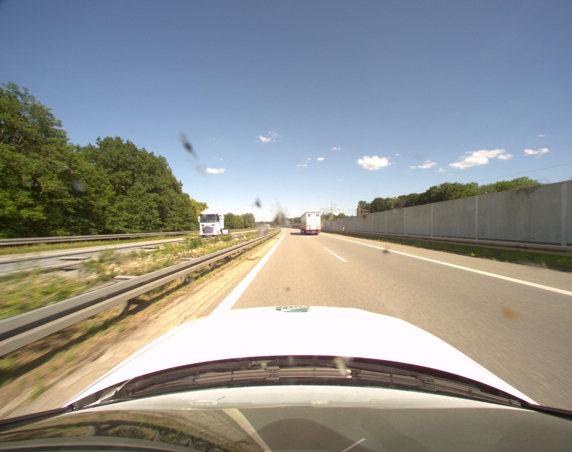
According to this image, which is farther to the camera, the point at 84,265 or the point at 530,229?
the point at 530,229

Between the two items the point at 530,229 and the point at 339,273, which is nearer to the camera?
the point at 339,273

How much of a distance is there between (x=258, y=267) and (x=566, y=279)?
9053mm

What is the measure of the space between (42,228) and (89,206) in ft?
28.2

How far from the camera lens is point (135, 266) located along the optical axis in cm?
398

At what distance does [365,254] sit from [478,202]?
25.0ft

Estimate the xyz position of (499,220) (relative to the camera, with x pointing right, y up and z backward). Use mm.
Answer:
(11112, 214, -11331)

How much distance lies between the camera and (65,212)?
132 feet

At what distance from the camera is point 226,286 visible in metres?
5.70

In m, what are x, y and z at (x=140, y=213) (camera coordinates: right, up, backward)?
(-28.70, 2.05, -41.10)

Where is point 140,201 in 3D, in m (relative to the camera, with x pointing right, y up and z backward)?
(-30.02, 4.64, -43.07)

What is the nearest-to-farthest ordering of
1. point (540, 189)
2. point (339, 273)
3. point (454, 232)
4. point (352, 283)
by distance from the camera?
point (352, 283) → point (339, 273) → point (540, 189) → point (454, 232)

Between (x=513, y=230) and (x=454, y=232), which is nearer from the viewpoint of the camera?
(x=513, y=230)

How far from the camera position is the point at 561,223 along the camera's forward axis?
28.7 ft

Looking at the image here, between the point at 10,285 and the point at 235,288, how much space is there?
3576 millimetres

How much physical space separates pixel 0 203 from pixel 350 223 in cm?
4739

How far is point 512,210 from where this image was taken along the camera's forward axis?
1069cm

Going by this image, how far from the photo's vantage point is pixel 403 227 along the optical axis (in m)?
21.0

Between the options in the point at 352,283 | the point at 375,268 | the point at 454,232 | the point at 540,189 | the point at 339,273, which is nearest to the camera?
the point at 352,283

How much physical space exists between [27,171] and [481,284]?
1819 inches

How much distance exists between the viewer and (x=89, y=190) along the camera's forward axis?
41.5m

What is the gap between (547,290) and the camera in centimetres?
485

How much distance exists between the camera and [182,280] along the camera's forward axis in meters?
5.71
